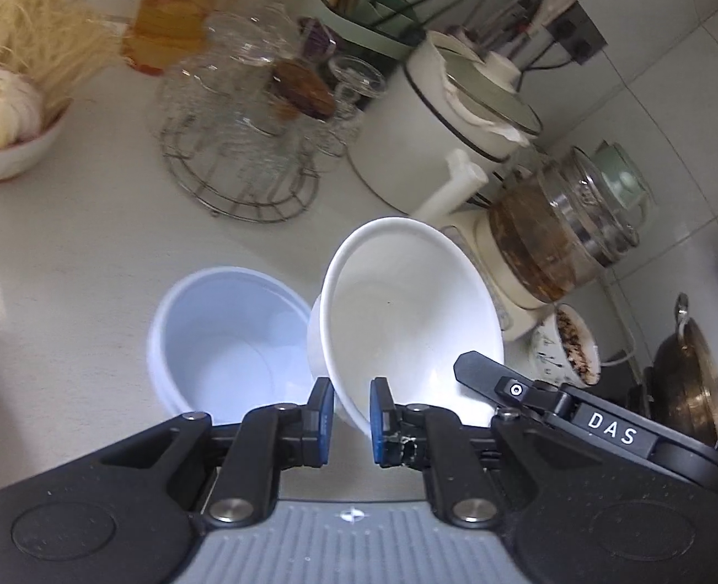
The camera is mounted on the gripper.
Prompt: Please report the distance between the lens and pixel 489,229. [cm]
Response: 49.1 centimeters

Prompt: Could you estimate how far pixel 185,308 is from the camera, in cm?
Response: 23.7 centimeters

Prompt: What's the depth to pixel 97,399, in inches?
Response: 8.5 inches

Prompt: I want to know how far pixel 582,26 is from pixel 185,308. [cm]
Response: 82.7 centimeters

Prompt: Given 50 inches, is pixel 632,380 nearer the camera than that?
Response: Yep

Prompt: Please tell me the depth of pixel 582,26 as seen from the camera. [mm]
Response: 588 millimeters

